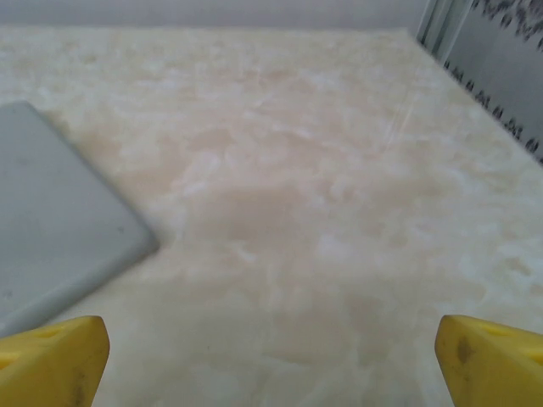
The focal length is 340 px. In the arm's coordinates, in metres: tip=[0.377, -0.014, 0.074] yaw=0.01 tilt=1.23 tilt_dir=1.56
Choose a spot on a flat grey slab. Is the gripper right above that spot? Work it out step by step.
Flat grey slab: at (59, 220)
Going straight down, the gripper lands at: (266, 397)
Offset right in the image ≈ -0.108 m
Offset up in the image ≈ 0.076 m
Image right, in the arm's axes = (cos(yaw), sin(yaw)) = (cos(0.01), sin(0.01)) = (1.000, 0.010)
Image up, in the arm's axes = (-sin(yaw), cos(yaw)) = (-0.010, 1.000)
Move = offset right × image right + offset up × image up = -0.108 × (1.000, 0.010) + 0.076 × (-0.010, 1.000) = (-0.109, 0.075) m
New position = tip + move = (0.377, -0.014) + (-0.109, 0.075) = (0.268, 0.061) m
Length of the move = √((-0.109)² + 0.075²) = 0.132 m
Lined up (within 0.02 m)? 0.132 ≥ 0.02, so no
